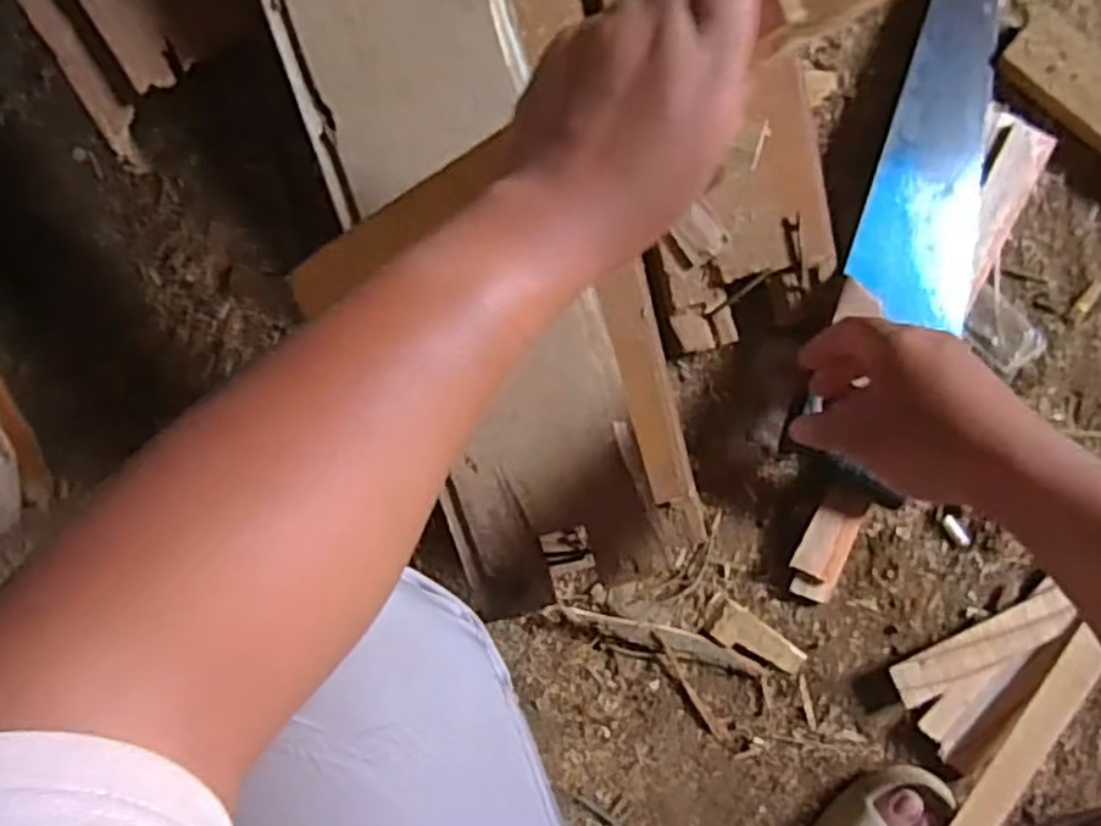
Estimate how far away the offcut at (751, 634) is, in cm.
69.6
